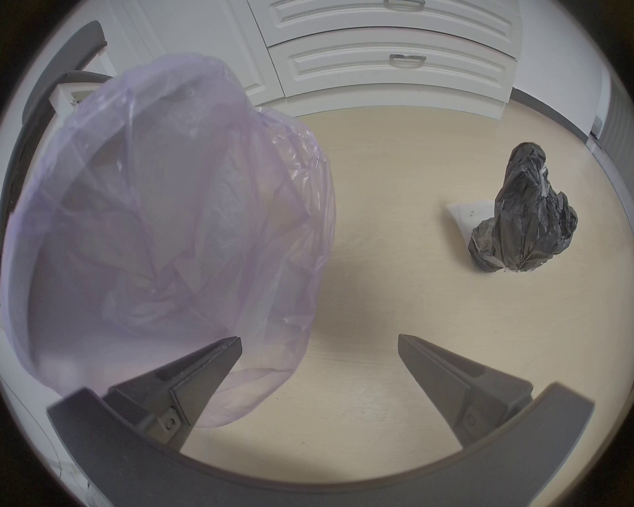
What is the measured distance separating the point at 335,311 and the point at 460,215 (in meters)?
0.227

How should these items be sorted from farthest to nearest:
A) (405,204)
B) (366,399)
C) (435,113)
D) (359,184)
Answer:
1. (435,113)
2. (359,184)
3. (405,204)
4. (366,399)

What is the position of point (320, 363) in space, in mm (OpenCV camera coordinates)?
(4, 135, 190)

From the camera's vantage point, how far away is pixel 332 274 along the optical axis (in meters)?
0.238

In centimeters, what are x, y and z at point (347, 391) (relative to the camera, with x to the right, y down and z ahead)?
(3.6, 16.3, 16.7)

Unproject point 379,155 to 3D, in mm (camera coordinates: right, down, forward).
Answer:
(135, -213, 329)

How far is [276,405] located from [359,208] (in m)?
0.317

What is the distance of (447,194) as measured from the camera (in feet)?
0.819

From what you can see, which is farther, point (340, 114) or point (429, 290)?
point (340, 114)

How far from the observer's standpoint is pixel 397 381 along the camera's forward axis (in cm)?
16.0

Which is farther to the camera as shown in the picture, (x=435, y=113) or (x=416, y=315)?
(x=435, y=113)

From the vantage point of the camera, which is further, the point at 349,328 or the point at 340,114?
the point at 340,114

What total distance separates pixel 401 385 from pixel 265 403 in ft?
0.569

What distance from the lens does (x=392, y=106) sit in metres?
0.440

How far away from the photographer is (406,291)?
0.669 ft

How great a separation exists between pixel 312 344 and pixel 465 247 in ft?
0.845

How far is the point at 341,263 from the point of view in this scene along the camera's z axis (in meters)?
0.242

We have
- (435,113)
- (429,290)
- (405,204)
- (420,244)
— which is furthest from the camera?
(435,113)

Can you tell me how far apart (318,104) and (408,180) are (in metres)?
0.461

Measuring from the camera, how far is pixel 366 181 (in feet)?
0.989

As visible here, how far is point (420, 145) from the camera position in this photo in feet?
1.052

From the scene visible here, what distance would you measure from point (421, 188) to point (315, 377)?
1.114ft

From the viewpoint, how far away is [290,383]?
0.185 m
